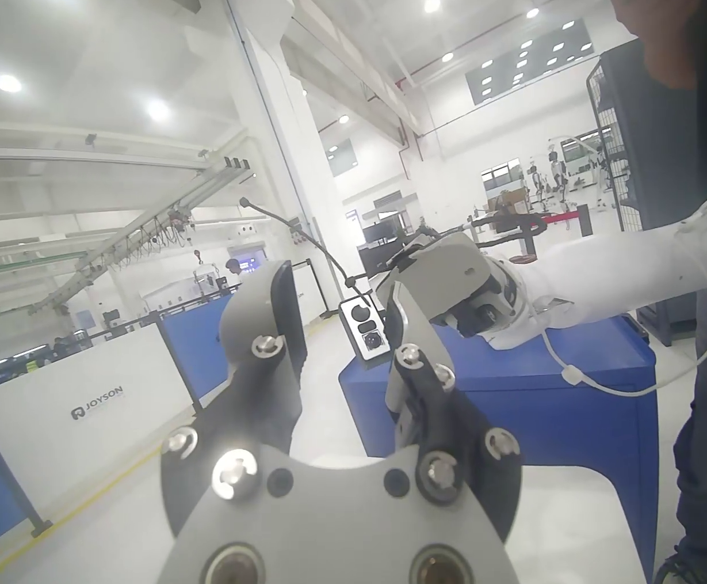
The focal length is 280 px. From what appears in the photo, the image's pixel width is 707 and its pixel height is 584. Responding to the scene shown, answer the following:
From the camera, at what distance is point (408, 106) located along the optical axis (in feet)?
22.749

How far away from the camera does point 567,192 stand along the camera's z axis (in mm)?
5937

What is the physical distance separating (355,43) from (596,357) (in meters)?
6.891

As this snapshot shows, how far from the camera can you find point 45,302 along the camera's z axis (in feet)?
13.757

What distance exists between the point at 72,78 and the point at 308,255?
3826 mm

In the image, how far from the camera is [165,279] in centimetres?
509.5

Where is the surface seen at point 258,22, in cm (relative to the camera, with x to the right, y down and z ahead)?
(-142.2, -404.4, 384.1)

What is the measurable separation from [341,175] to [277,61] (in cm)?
303.4

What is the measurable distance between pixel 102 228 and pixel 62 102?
8.131 feet

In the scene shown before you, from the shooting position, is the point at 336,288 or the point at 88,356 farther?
the point at 336,288

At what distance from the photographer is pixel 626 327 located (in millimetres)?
526

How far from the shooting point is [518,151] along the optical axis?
624.0 cm

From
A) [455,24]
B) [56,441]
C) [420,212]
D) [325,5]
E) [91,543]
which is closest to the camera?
[91,543]

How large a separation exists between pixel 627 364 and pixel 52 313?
6800mm

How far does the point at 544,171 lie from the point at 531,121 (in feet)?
3.759

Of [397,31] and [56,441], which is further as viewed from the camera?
[397,31]

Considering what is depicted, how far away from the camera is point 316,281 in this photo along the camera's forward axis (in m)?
5.078

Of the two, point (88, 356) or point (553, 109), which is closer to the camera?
point (88, 356)

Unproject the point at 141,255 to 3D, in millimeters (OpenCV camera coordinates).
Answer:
(-4093, -707, 5046)

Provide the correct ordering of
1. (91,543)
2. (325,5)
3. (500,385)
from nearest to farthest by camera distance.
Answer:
(500,385) → (91,543) → (325,5)

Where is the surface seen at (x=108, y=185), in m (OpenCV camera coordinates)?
(-4.309, -1.868, 4.467)

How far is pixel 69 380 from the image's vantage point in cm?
205.9

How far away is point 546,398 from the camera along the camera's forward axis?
1.654 feet
